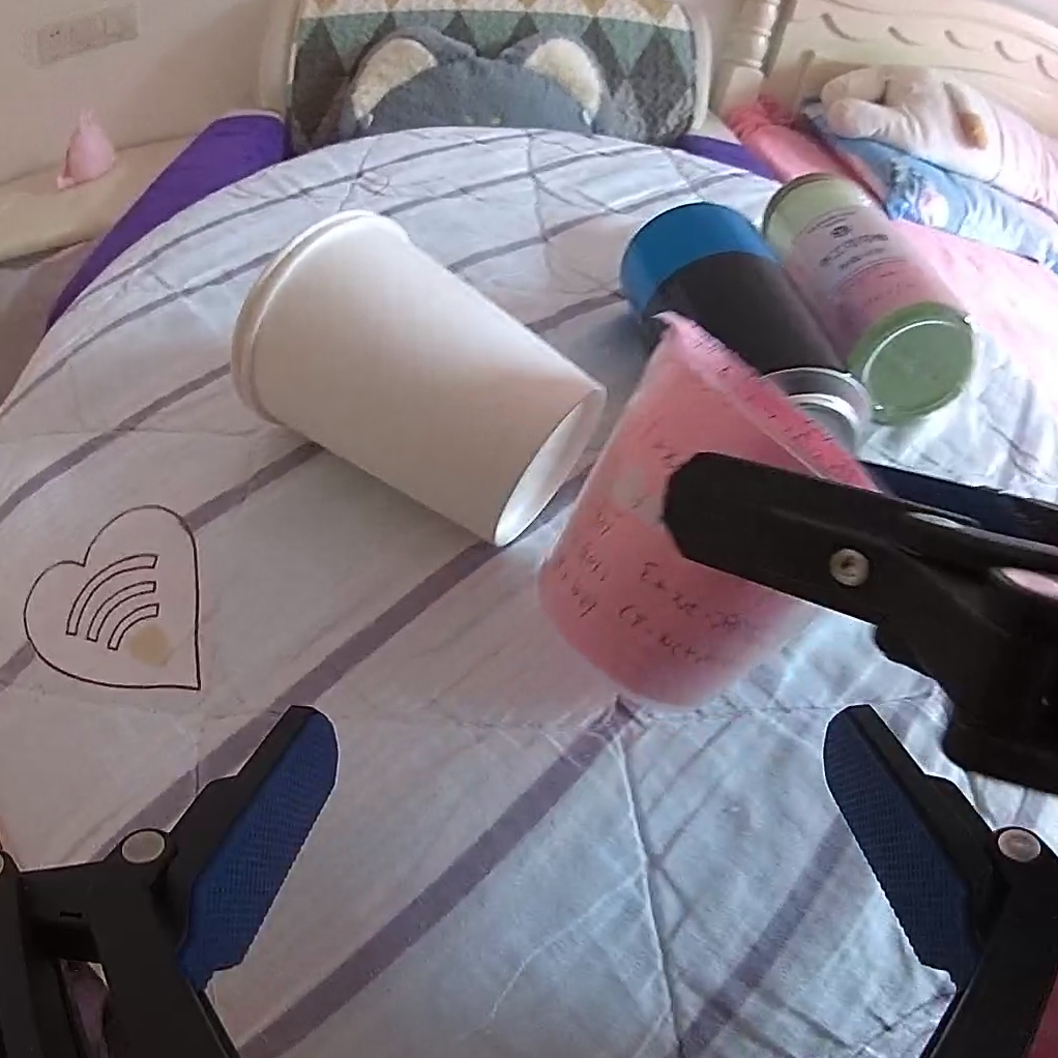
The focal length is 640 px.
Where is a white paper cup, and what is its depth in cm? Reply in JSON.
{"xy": [362, 345], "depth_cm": 15.5}
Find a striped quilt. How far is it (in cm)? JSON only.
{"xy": [569, 923], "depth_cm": 12.7}
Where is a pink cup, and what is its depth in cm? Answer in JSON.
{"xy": [673, 629], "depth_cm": 12.6}
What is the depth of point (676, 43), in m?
0.84
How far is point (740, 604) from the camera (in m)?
0.12
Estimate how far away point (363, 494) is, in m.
0.19
